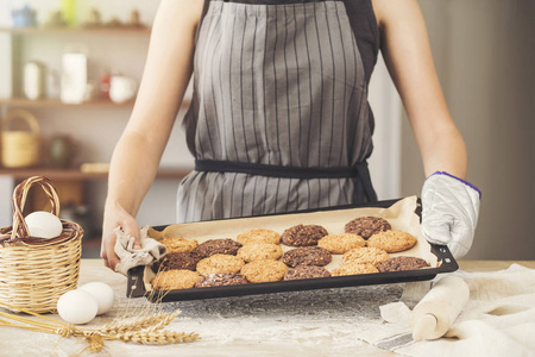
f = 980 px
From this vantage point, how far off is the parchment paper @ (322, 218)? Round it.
1.63 m
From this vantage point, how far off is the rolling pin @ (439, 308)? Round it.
1.21 m
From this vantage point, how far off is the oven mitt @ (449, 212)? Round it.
1.43 m
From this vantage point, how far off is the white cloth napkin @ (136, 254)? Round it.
1.35 m
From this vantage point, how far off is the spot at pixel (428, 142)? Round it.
1.67 m
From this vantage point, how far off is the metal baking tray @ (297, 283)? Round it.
1.30 m
